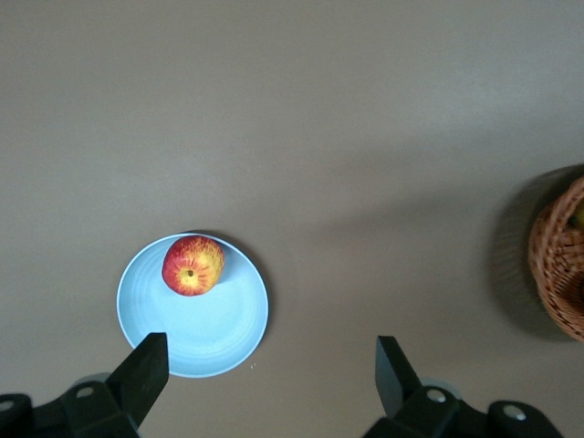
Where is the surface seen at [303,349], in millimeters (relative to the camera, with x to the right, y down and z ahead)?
(12, 180, 499)

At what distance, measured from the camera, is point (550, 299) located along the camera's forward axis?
1.398 feet

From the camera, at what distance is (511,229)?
477 mm

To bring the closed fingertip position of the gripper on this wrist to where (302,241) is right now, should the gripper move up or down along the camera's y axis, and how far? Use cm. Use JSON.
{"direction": "up", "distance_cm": 3.7}

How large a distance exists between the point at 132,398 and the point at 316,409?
1.500ft

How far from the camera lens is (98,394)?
10.3 centimetres

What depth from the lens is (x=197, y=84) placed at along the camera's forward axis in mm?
444

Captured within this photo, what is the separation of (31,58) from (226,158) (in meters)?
0.27

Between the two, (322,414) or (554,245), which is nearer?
(554,245)

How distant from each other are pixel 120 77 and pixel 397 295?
1.515ft

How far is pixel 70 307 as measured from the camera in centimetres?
48.6

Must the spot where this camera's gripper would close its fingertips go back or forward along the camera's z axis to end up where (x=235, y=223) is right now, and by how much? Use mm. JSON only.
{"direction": "forward", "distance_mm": 307}

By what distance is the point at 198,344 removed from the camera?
1.603 feet

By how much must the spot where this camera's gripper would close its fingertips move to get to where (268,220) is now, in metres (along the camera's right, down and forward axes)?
(-0.024, -0.066, 0.307)

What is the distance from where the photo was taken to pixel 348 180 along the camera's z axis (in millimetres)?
465

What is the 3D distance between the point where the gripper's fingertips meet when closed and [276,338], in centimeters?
34.7

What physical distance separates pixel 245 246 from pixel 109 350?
0.25 metres

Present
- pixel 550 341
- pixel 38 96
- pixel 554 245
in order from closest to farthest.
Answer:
pixel 554 245, pixel 38 96, pixel 550 341

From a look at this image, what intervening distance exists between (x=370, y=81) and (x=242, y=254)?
273 millimetres

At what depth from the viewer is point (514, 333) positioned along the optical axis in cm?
50.0

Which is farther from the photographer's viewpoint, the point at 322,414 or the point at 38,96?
the point at 322,414

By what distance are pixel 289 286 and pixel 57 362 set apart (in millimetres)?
349

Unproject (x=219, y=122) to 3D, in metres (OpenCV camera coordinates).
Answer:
(-0.097, -0.128, 0.452)

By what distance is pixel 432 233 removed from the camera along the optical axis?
18.78 inches

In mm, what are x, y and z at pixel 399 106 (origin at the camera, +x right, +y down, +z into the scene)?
(134, -149, 452)

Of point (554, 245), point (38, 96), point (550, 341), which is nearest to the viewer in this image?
point (554, 245)

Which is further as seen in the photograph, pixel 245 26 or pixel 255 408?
pixel 255 408
